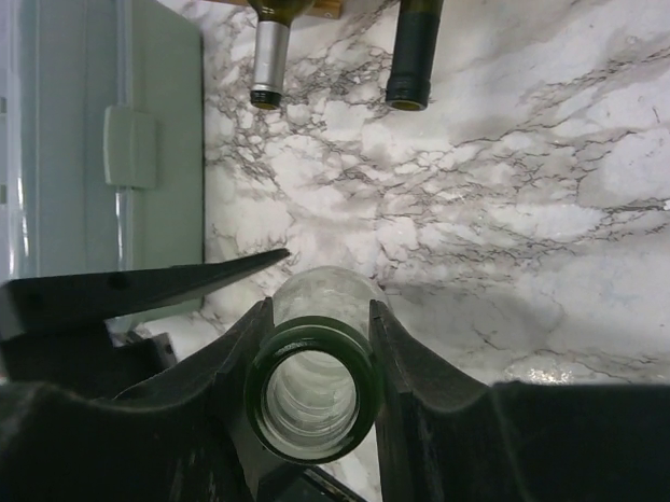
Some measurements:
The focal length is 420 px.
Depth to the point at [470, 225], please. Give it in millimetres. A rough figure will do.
approx. 337mm
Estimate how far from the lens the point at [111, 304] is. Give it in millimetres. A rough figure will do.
approx. 180mm
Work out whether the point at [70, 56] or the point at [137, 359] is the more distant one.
the point at [70, 56]
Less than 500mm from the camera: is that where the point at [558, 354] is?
yes
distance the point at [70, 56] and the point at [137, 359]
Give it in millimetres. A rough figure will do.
approx. 420mm
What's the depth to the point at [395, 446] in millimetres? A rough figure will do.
approx. 72mm
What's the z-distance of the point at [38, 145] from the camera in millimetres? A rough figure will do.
approx. 443mm
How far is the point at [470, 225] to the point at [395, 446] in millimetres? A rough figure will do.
approx. 288mm
